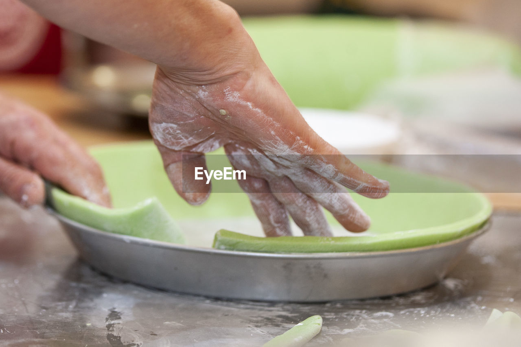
- Could you figure out which of the stainless steel pan at x=266, y=268 and the green dough at x=228, y=207 is farther away?
(A) the green dough
(B) the stainless steel pan
- (A)
